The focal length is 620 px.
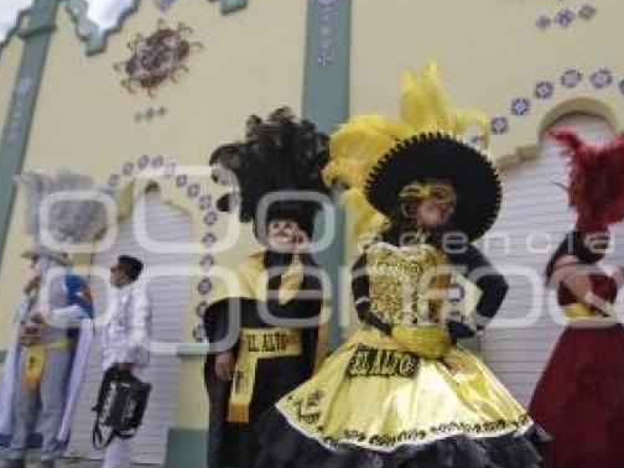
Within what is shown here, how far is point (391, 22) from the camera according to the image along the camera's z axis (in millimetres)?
6196

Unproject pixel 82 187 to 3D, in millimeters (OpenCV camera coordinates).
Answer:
(-2643, -531, 7686)

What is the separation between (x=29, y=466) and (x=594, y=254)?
6115 mm

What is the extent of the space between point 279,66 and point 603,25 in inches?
130

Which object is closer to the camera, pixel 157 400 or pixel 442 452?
pixel 442 452

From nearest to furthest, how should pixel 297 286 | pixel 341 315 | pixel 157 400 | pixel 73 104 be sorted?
pixel 297 286, pixel 341 315, pixel 157 400, pixel 73 104

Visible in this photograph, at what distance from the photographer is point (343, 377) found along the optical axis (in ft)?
8.99

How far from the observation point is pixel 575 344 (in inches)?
137

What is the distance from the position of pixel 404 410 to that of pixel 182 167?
5.33 m

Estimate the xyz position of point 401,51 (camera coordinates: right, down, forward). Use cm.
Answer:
(88, -176, 603)

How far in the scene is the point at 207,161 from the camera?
697 centimetres

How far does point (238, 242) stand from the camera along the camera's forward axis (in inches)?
252

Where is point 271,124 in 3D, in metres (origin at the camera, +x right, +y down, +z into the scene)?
(-0.26, -0.75, 4.38)

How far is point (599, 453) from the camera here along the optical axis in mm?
3093

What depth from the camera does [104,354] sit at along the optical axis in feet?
19.5

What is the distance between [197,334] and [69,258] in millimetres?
2034

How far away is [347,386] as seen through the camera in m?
2.69

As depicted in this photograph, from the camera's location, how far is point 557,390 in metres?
3.40

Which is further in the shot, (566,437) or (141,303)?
(141,303)

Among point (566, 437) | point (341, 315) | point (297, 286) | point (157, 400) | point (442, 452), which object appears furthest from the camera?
point (157, 400)

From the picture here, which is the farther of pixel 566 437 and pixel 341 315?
pixel 341 315

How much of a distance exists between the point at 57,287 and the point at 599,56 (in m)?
5.49

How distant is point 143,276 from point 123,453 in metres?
1.99
